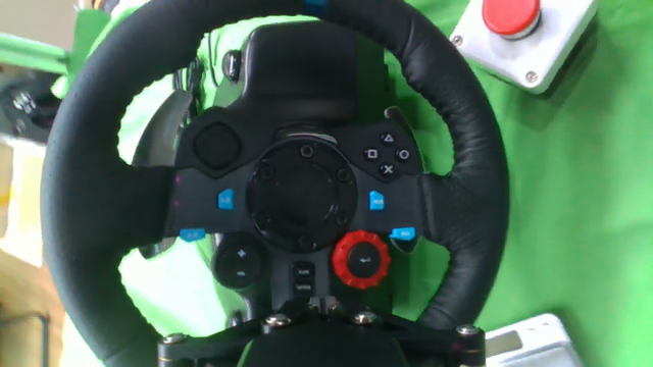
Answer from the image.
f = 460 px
How much farther into the scene does the point at (3, 296) lie than the point at (628, 147)? In cm, please. Digits only. 169.7
How far into the scene is the point at (620, 267), counting from the camera? In cm, please. Digits only. 27.6
From where this photo was taken, how far away is the point at (88, 37)? In cm, please. Digits only. 56.1
I'd like the distance from the camera to the point at (624, 144). In cm, please. Digits only. 27.7
What's the z-distance of the point at (617, 115) from the camera? In cm, please. Digits only. 28.0
